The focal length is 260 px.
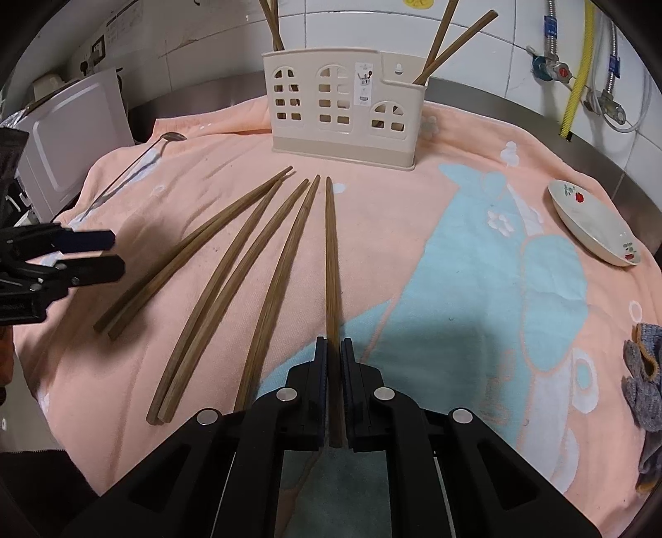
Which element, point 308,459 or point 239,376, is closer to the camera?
point 308,459

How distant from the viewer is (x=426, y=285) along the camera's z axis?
16.0 centimetres

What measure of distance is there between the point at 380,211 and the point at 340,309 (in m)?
0.108

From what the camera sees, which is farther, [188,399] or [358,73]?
[358,73]

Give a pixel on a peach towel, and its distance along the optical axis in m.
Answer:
[475,173], 0.285 m

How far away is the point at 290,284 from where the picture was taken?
0.161m

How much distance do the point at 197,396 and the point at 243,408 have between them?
29 millimetres

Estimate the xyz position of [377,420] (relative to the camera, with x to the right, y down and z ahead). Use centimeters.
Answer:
(1.5, 4.4, 7.1)

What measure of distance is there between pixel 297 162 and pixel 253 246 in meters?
0.156

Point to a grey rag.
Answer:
(646, 384)

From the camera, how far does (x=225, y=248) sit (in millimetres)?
184

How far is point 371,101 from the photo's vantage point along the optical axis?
220mm

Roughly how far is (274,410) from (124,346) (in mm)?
135

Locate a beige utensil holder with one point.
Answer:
(344, 106)

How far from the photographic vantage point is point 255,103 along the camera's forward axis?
338 mm

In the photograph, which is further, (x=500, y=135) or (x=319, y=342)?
(x=500, y=135)

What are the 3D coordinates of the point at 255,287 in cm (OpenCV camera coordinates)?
(-4.8, 0.4, 16.0)

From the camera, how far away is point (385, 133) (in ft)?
0.806

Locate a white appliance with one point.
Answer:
(70,131)

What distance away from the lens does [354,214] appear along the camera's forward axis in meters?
0.210

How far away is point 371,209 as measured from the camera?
21.5cm
